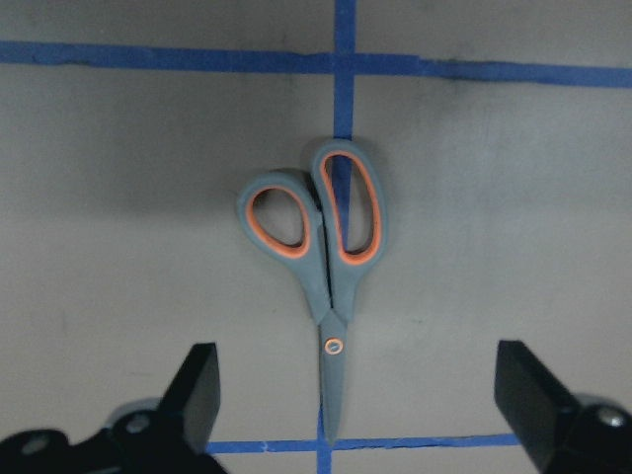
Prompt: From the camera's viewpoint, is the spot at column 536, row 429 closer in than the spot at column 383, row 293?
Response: yes

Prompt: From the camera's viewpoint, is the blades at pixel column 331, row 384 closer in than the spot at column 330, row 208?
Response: no

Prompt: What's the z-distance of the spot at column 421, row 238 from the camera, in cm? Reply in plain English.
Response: The distance between the lens and the spot at column 421, row 238 is 27.5cm.

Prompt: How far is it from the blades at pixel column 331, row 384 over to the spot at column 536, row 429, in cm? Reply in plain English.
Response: The real-world distance between the blades at pixel column 331, row 384 and the spot at column 536, row 429 is approximately 19.9cm.

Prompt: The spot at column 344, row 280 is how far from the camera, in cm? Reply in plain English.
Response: The photo places the spot at column 344, row 280 at a depth of 27.4cm.

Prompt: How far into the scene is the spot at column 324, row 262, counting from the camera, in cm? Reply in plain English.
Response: From the viewpoint of this photo, the spot at column 324, row 262 is 26.9cm away.

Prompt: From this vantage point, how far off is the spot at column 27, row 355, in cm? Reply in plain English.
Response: Measured from the camera, the spot at column 27, row 355 is 27.9cm away.

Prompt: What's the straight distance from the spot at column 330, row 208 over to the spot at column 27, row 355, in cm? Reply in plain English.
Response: A string stretched from the spot at column 330, row 208 to the spot at column 27, row 355 would measure 20.5cm.

